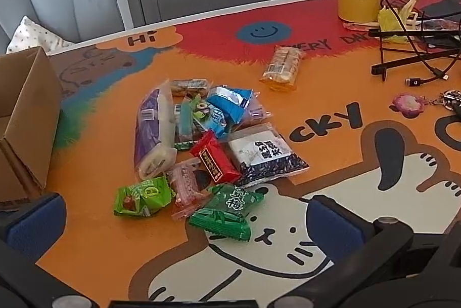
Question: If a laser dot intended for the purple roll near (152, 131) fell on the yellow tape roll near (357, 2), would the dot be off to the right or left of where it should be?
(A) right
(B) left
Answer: A

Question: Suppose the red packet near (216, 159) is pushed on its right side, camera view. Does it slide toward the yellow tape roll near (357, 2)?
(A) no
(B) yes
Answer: A

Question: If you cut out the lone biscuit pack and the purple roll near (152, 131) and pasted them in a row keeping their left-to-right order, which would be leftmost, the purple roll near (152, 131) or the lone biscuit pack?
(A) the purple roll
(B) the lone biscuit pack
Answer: A

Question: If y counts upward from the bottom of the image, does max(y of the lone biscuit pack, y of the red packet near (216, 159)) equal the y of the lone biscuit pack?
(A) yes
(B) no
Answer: A

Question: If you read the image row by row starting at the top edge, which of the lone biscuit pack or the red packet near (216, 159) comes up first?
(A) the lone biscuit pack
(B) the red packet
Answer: A

